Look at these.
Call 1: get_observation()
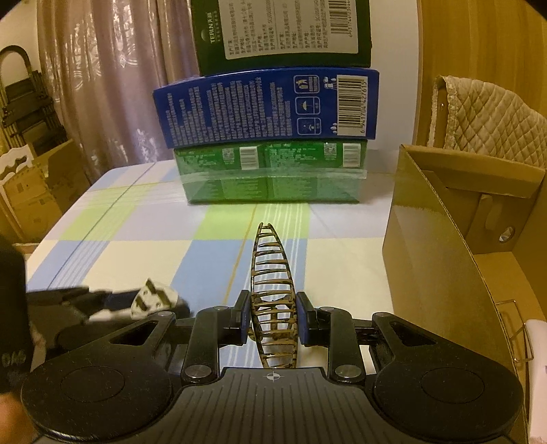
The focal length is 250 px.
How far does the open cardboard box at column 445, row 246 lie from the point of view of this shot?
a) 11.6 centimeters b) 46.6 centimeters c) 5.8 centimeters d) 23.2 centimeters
a
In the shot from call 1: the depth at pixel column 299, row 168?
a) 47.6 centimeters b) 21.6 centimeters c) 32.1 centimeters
c
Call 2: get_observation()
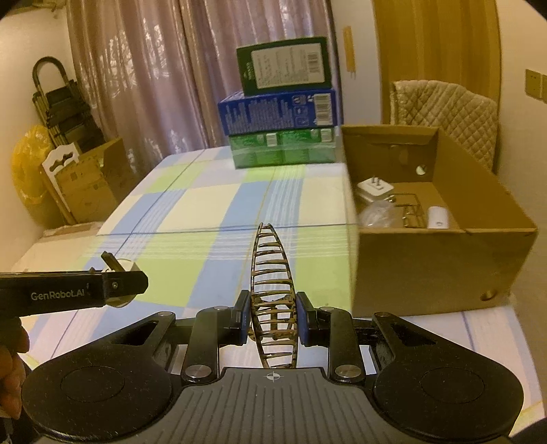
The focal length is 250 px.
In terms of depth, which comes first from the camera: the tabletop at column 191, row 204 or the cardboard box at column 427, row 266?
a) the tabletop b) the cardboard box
b
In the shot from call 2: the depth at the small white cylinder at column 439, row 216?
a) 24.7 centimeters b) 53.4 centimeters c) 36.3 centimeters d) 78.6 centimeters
c
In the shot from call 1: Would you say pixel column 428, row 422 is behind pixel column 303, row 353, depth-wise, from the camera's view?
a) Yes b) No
b
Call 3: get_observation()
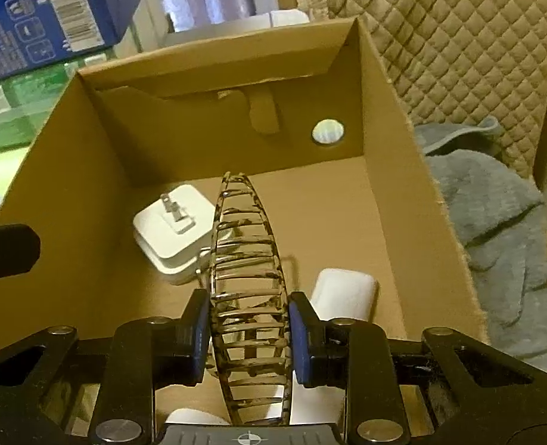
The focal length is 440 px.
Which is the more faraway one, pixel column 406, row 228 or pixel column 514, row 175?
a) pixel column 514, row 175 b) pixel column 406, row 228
a
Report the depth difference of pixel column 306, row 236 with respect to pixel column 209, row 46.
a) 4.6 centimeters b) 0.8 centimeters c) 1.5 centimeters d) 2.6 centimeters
a
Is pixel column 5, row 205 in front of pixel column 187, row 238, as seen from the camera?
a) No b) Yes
b
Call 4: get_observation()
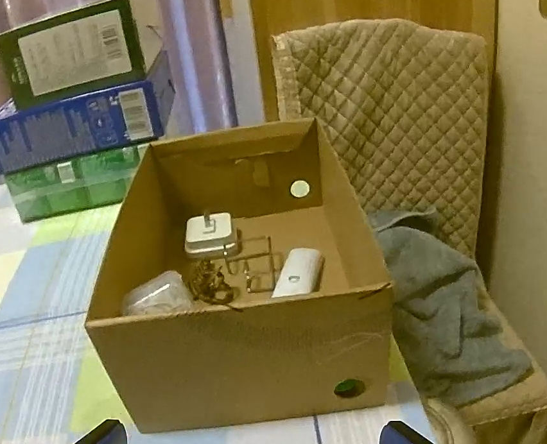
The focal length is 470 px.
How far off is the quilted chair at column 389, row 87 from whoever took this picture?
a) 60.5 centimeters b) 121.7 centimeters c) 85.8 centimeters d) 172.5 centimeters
c
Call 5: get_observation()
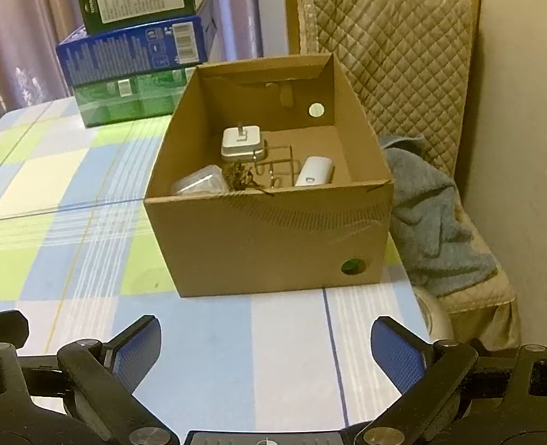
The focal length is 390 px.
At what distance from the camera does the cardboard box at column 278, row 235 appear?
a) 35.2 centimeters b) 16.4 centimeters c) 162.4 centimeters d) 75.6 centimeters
a
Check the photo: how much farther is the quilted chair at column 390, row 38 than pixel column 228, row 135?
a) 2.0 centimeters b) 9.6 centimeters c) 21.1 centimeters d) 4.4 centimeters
c
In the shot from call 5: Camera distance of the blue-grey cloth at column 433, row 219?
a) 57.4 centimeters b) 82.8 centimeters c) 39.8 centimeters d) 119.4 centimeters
b
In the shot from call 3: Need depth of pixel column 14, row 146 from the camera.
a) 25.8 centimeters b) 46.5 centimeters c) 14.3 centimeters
b
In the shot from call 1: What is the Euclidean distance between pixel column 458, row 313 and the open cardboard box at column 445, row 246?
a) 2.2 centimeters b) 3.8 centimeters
b
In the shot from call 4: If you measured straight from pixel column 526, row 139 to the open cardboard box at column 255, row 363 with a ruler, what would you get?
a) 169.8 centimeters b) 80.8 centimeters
b
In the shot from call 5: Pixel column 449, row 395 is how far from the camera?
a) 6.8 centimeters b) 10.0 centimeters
a
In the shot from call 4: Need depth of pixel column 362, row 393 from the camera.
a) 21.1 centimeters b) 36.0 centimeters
b
